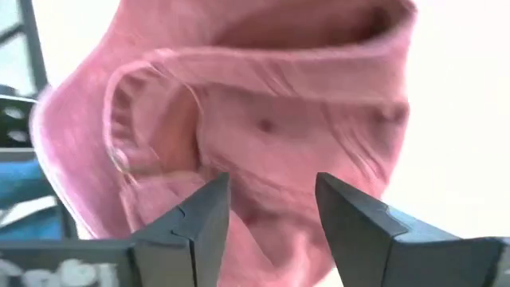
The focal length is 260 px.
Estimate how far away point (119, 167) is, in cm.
13.5
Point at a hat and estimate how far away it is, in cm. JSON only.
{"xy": [255, 119], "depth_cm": 14.2}
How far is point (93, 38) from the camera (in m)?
0.219
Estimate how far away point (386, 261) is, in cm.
6.2
